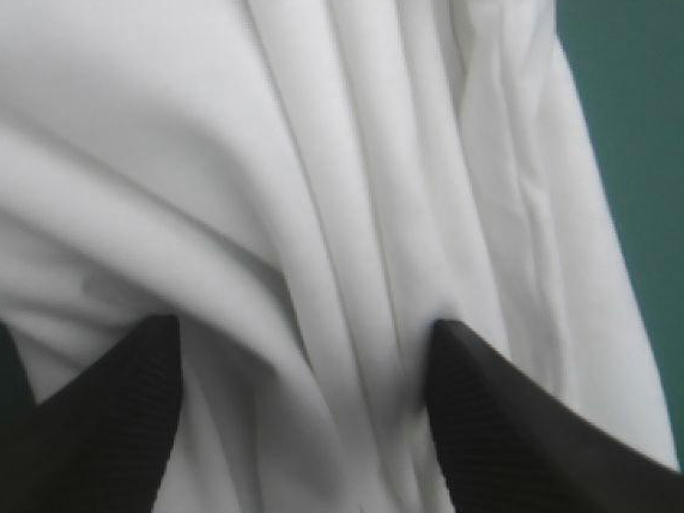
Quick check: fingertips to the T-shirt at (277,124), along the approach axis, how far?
0.010 m
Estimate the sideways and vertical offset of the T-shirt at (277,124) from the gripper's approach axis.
0.006 m to the left and 0.047 m up
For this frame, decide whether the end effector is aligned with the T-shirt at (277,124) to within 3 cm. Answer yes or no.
No
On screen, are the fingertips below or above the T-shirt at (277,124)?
Below
